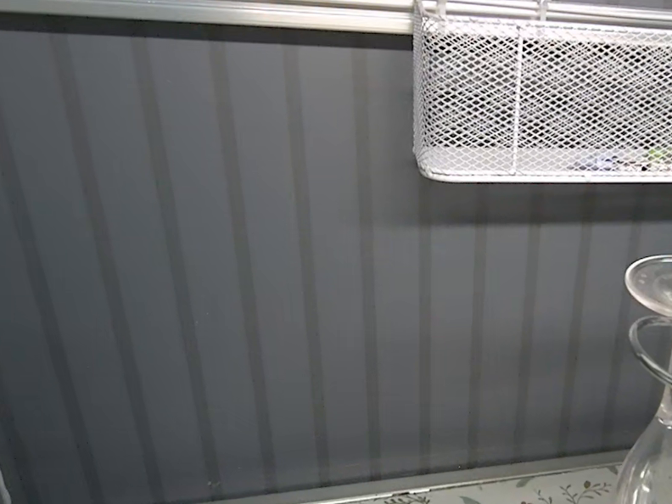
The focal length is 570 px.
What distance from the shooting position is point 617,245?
21.91 inches

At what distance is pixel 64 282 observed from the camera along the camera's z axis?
1.967 feet

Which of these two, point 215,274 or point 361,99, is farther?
point 215,274

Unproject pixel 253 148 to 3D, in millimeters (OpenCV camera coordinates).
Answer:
(-64, -84, 545)

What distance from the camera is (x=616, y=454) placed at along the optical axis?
2.051 ft

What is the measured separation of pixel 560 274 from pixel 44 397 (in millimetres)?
517

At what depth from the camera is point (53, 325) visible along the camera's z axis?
616mm

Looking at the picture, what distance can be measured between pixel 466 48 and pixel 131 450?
0.514 m

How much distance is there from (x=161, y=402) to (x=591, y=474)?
18.27 inches

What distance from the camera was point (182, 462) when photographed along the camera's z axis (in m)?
0.669

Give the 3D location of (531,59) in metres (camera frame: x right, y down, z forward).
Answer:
(0.135, -0.125, 0.376)

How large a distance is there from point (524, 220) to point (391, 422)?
26.1cm

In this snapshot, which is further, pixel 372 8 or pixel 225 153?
pixel 225 153

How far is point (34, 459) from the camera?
671 millimetres

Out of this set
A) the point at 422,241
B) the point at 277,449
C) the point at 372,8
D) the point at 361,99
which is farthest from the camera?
the point at 277,449

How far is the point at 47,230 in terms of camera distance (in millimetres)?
582

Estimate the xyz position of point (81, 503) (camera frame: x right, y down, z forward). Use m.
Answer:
(-0.249, 0.246, 0.691)

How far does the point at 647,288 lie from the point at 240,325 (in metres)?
0.423

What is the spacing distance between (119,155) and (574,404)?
0.520m

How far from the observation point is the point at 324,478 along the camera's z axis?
2.214 feet

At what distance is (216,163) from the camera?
55.2cm

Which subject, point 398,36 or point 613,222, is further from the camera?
point 613,222

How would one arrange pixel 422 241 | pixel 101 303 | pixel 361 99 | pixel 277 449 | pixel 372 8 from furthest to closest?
pixel 277 449
pixel 101 303
pixel 422 241
pixel 361 99
pixel 372 8
